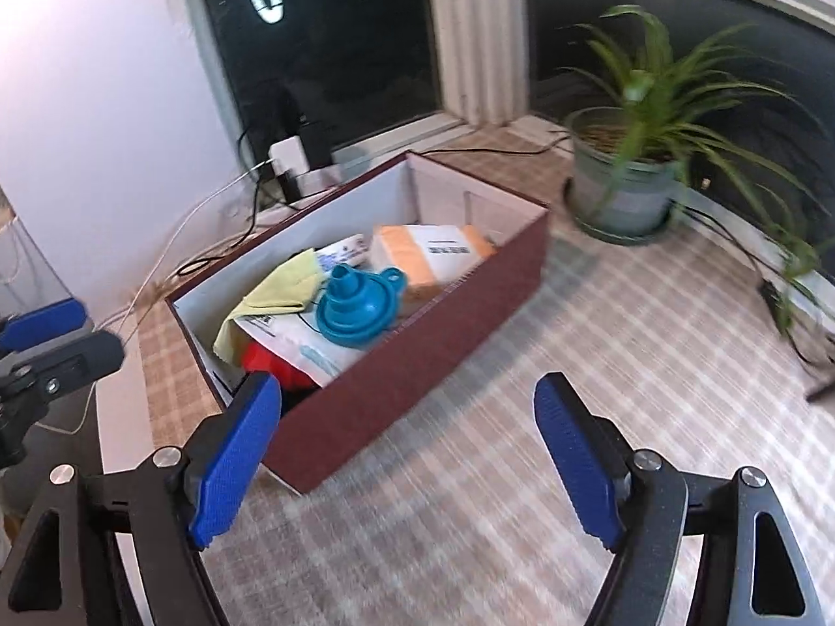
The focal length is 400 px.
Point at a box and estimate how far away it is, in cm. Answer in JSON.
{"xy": [337, 421], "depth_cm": 25.2}
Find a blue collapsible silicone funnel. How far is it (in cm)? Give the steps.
Position in the image: (358, 303)
Edge pixels: (344, 346), (369, 273)
Size in pixels = √((369 - 344)² + (346 - 273)²) = 77 px
Physical size ≈ 5.3 cm
Distance from the camera = focal length · physical size / size in pixels = 400 · 5.3 / 77 = 27.5 cm
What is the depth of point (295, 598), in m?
0.208
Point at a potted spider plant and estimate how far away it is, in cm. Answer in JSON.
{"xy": [637, 144], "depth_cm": 29.5}
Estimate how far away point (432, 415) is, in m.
0.313
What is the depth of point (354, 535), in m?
0.245
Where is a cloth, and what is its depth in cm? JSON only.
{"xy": [286, 291], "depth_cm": 32.6}
